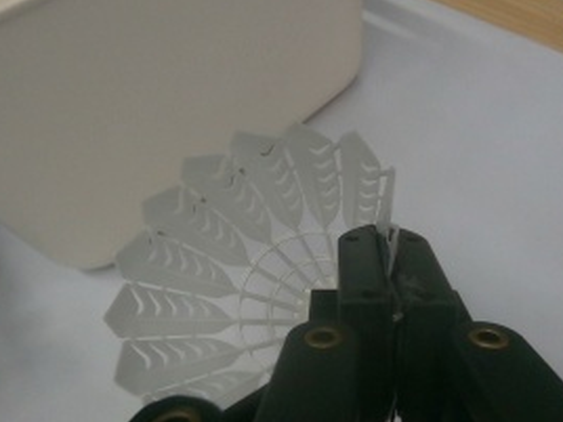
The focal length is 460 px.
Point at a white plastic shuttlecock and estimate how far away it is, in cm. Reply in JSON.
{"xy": [227, 261], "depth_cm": 16.0}
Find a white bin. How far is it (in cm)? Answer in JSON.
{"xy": [64, 89], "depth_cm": 17.6}
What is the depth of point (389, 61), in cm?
34.3
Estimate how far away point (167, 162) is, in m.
0.24
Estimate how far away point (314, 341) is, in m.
0.07
